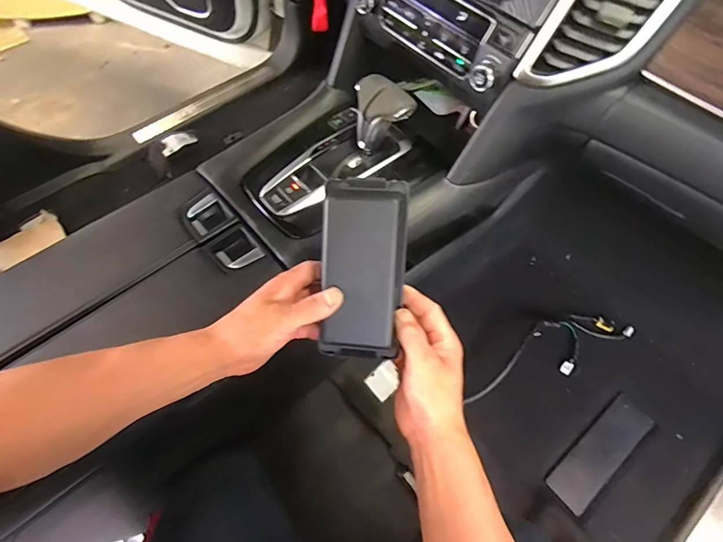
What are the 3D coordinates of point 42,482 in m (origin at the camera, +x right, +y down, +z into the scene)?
(-0.283, 0.187, 0.369)

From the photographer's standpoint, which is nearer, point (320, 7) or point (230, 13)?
point (320, 7)

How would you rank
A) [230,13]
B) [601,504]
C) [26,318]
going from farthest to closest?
1. [230,13]
2. [601,504]
3. [26,318]

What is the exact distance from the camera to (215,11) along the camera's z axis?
1304 millimetres

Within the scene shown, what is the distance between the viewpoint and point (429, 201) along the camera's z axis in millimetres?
523

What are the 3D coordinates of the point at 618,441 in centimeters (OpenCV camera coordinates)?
(49.1, 32.6, 79.5)

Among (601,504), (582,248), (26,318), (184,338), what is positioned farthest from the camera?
(582,248)

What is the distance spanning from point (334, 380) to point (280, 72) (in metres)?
0.97

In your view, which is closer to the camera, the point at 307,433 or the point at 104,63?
the point at 307,433

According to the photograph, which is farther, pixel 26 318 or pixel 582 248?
pixel 582 248

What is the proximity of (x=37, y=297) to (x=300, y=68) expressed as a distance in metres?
1.04

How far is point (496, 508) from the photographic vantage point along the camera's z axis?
0.34 m

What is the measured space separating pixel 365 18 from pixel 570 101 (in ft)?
0.91

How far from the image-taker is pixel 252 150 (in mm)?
563

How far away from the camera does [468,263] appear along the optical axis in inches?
37.28

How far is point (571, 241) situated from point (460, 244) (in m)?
0.38

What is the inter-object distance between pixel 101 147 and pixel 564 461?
4.264 feet

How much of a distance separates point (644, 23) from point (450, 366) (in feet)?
1.20

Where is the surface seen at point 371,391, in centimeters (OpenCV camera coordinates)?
(1.8, 23.2, 79.8)

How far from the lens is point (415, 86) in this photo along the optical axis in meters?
0.68

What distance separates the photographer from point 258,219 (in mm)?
505

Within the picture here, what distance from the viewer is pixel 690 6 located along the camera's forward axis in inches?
14.75

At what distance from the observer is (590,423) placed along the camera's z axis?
812 mm
